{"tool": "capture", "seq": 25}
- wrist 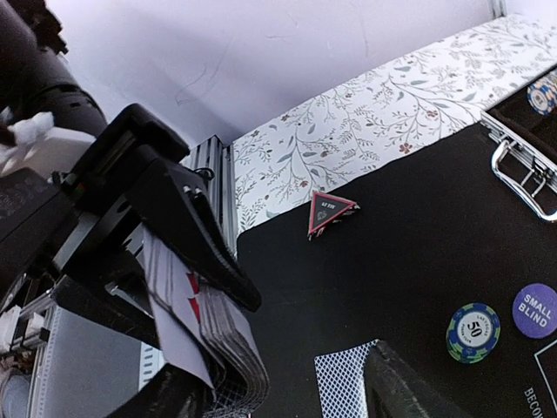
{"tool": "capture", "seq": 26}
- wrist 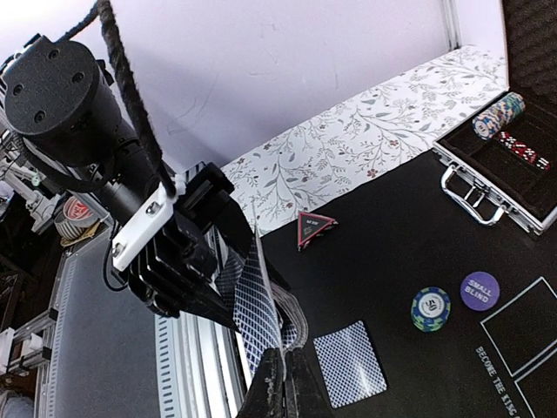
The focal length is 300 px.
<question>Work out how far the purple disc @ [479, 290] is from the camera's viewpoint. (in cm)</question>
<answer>around 26.6 centimetres</answer>
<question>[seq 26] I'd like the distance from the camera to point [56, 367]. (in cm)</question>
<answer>around 46.7 centimetres</answer>
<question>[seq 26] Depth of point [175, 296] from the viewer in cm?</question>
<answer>around 17.0 centimetres</answer>
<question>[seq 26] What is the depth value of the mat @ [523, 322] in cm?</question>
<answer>around 22.2 centimetres</answer>
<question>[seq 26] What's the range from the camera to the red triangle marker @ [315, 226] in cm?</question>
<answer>around 41.6 centimetres</answer>
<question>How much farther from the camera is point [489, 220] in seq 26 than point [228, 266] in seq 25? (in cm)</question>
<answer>17.2 centimetres</answer>
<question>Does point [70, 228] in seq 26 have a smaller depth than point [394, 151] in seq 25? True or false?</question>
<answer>false</answer>
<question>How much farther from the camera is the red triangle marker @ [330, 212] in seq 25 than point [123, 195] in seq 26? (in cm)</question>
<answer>15.5 centimetres</answer>
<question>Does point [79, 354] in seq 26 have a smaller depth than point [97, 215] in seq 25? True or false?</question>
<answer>false</answer>
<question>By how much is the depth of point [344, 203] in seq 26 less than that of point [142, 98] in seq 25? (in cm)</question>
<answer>10.9 centimetres</answer>
